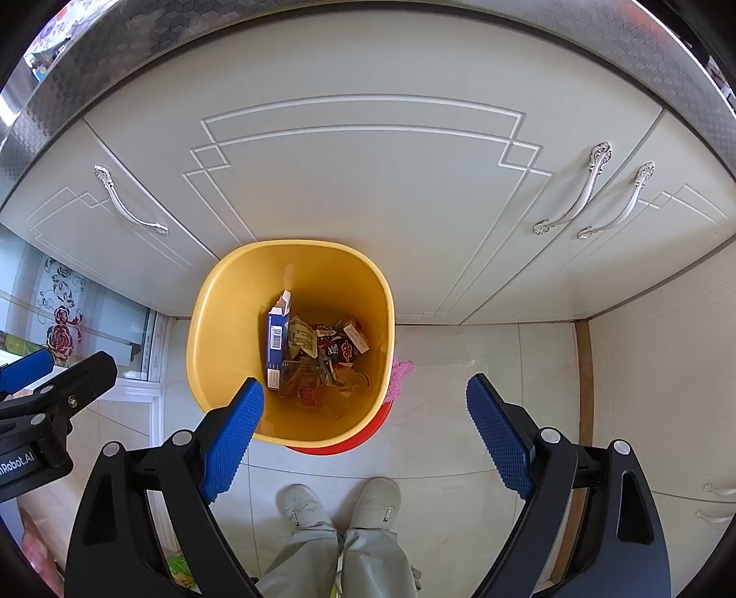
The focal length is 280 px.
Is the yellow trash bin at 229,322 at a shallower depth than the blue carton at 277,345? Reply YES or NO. YES.
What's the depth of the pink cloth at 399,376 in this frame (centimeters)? About 50.4 cm.
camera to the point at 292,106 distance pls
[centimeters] About 13.6 cm.
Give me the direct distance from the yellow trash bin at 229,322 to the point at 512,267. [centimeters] About 37.6 cm.
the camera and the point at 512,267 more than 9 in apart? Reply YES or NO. YES.
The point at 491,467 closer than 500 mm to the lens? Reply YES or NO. NO.
